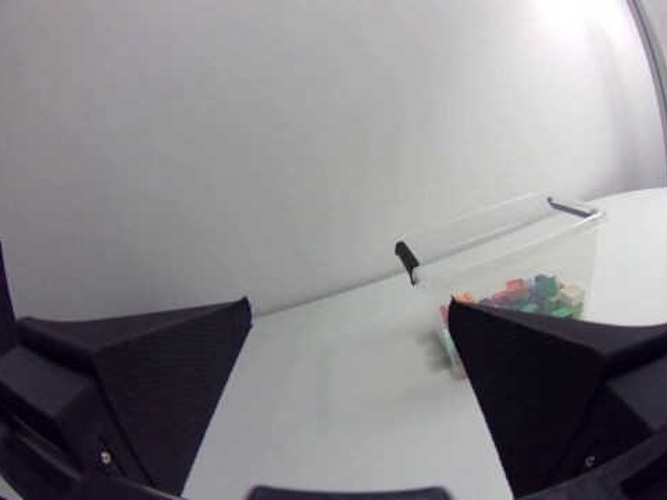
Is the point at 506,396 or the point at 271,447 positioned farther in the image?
the point at 271,447

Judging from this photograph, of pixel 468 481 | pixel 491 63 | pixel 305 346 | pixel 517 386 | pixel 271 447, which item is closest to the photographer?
pixel 517 386

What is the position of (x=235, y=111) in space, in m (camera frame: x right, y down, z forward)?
(-0.242, -0.330, 0.686)

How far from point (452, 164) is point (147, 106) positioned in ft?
2.68

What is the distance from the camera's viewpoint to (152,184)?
72.3 centimetres

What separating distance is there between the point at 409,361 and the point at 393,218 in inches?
15.80

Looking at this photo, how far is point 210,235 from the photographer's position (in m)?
0.77

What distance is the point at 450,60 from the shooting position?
2.178ft

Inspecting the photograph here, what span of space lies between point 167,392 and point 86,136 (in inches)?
38.73

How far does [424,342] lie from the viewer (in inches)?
19.75

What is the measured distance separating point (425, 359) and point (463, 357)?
1.302 ft

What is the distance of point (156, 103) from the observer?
26.15 inches

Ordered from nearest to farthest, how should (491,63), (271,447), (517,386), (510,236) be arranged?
(517,386)
(271,447)
(510,236)
(491,63)

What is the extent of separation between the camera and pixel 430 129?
2.346 ft

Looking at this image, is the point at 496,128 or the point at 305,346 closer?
the point at 305,346

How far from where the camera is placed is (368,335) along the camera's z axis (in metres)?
0.58

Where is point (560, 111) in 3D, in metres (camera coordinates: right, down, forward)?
(0.687, -0.407, 0.702)

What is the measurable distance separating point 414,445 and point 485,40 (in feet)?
3.03

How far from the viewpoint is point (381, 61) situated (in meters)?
0.66

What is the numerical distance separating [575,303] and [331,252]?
1.868 feet

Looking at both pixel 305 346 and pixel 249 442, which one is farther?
pixel 305 346

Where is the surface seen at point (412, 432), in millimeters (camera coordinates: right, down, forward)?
(93, 227, 334)

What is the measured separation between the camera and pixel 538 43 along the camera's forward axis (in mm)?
642
